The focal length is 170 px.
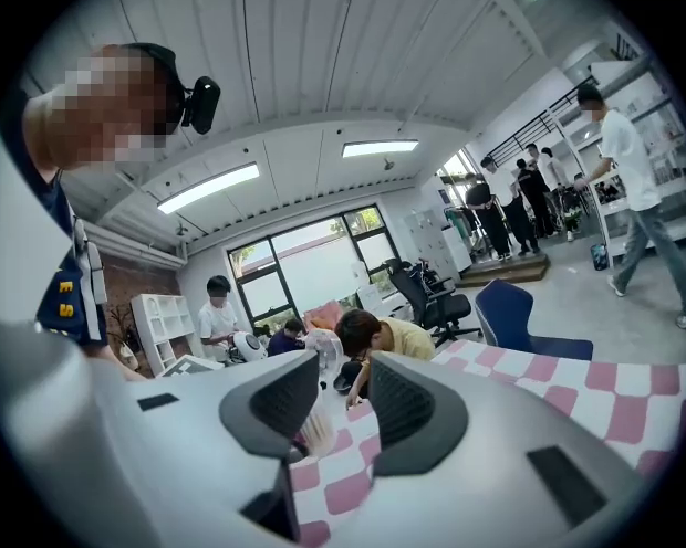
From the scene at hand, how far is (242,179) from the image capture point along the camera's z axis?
60.82 inches

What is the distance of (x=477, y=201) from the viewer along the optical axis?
8.167 ft

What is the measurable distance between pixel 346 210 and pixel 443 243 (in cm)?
229.7

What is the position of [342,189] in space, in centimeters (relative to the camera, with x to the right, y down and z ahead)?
(-1.4, -182.9, 337.0)

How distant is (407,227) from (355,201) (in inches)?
52.06

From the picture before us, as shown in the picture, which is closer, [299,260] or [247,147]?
[247,147]

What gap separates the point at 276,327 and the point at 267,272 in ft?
3.801

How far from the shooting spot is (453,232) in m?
3.307

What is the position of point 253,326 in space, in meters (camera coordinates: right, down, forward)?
(-1.825, 1.081, 3.114)

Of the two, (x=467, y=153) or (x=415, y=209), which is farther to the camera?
(x=467, y=153)

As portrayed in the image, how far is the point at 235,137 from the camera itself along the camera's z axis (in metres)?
1.189

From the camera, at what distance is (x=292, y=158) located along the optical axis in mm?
1986

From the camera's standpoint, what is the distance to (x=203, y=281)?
2.771 m

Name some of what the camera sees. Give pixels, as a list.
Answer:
- tub [318, 431]

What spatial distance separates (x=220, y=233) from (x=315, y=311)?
2.436m

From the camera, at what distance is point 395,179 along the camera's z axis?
370.1 centimetres

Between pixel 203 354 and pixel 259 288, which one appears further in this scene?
pixel 259 288

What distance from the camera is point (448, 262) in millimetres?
3273
